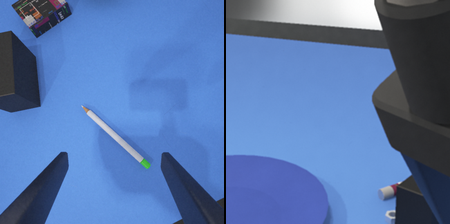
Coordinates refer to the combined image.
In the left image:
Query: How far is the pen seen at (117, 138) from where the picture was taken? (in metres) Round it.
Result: Roughly 0.21 metres.
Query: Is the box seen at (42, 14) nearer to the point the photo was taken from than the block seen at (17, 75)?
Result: No.
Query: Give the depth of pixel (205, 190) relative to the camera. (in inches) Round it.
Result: Roughly 3 inches.
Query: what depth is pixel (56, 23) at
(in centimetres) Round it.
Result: Roughly 26 centimetres.
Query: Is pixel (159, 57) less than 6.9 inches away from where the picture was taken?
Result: No.
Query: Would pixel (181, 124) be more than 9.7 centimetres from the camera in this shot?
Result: Yes.
